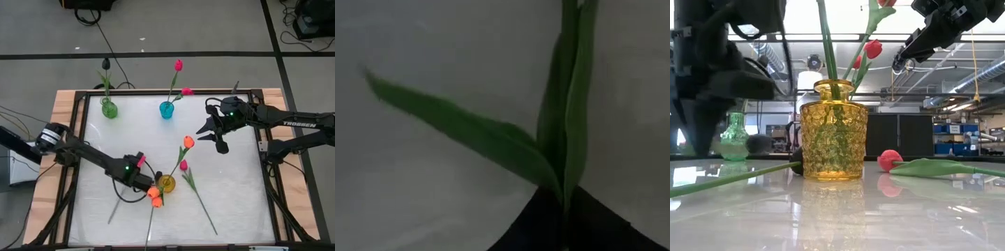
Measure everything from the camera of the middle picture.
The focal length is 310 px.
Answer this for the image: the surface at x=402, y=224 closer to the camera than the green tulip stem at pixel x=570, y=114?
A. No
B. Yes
A.
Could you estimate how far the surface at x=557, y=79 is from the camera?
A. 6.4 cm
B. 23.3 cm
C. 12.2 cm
C.
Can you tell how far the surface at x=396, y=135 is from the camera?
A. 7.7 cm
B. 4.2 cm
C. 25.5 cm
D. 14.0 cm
D.
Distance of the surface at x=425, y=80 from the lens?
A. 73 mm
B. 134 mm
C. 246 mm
B.
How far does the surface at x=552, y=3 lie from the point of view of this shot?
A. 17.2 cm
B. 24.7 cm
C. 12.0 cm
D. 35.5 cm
C.
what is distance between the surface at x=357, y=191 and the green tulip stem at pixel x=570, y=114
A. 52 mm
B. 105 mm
B.
